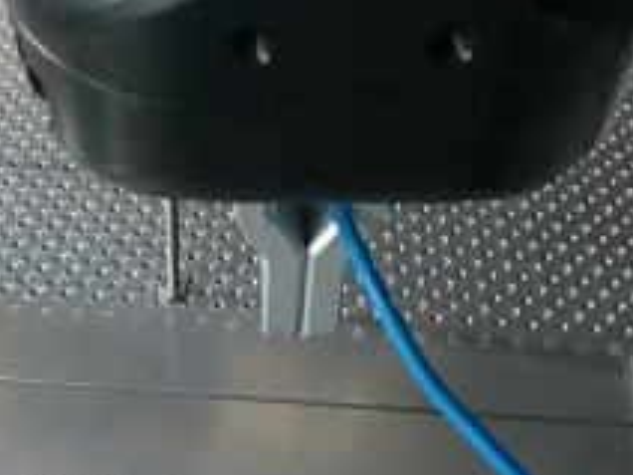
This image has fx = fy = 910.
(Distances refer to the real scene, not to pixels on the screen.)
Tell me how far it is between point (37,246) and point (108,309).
About 3.0 in
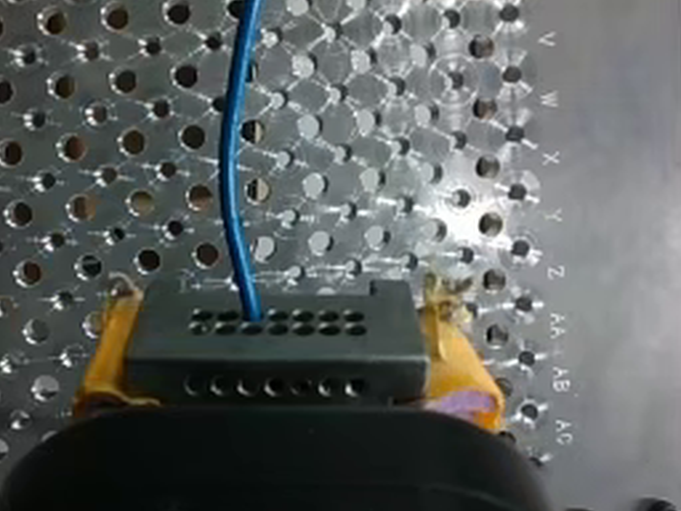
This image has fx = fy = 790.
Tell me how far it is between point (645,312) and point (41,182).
About 8.5 in
